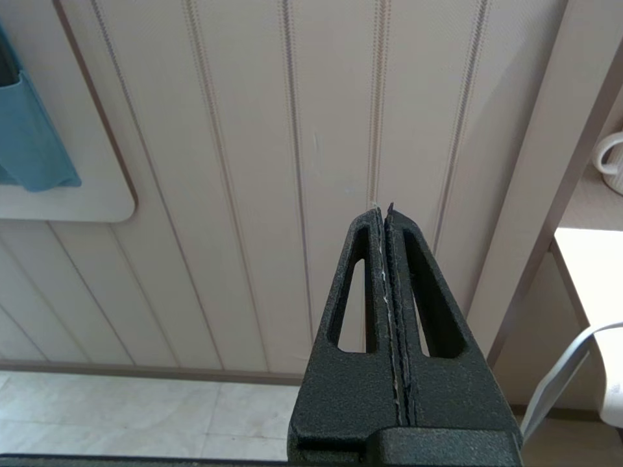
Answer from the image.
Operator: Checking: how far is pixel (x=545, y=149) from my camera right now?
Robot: Roughly 45.9 cm.
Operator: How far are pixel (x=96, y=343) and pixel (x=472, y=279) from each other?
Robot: Roughly 86.9 cm.
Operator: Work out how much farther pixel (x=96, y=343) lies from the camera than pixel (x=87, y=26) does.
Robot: Roughly 47.4 cm.
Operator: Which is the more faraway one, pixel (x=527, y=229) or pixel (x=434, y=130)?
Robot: Pixel (x=434, y=130).
